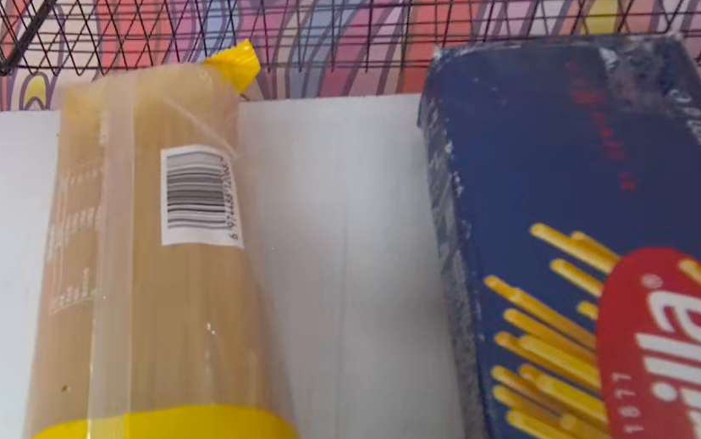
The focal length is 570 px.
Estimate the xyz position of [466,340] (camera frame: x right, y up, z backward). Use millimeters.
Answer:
(26, -29, -159)

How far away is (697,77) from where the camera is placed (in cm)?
20.5

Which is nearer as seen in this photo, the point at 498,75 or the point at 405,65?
the point at 498,75

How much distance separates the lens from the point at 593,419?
13.7 cm

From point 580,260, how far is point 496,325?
0.081ft

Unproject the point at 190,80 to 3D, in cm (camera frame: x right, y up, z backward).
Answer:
(-6.0, 5.0, -21.0)

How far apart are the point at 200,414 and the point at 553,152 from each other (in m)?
0.12

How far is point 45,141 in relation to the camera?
24.8 cm

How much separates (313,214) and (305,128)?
46 millimetres

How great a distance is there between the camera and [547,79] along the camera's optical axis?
20.7 cm

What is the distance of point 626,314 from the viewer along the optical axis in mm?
151

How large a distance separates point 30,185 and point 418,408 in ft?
0.59

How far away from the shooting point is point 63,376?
13.7cm

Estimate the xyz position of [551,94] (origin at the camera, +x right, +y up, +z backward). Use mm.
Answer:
(54, 34, -201)

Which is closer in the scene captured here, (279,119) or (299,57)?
(279,119)

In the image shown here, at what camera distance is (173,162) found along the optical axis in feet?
0.61

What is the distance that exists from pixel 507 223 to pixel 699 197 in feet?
0.13

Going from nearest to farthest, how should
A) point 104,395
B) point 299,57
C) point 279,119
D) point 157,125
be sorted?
point 104,395
point 157,125
point 279,119
point 299,57

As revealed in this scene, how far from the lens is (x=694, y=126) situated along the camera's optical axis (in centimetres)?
19.0

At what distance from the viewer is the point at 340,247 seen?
211mm

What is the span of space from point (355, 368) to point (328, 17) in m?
0.31

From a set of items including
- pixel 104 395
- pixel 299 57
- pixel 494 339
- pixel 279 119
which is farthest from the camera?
pixel 299 57

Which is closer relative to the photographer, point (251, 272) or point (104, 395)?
point (104, 395)
